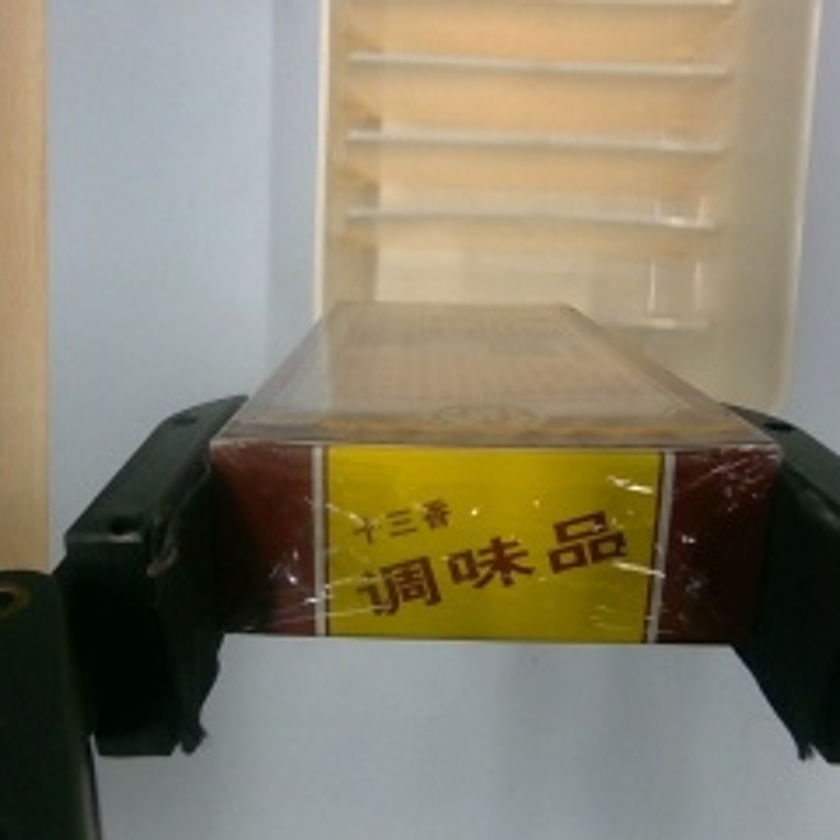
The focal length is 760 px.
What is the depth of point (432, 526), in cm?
8.0
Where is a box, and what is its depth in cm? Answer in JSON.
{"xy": [491, 484], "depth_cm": 7.8}
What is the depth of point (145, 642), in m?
0.072
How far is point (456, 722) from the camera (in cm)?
33.7
